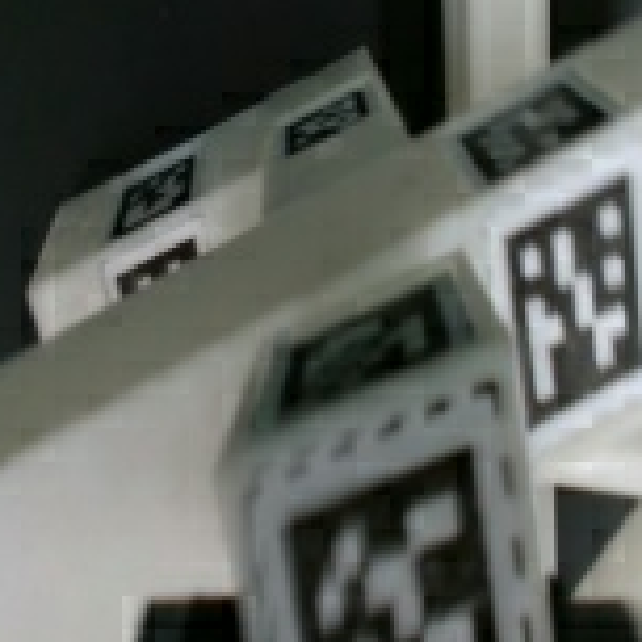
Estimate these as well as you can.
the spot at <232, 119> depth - 19.2 centimeters
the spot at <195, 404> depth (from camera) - 10.6 centimeters
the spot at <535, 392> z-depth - 11.1 centimeters
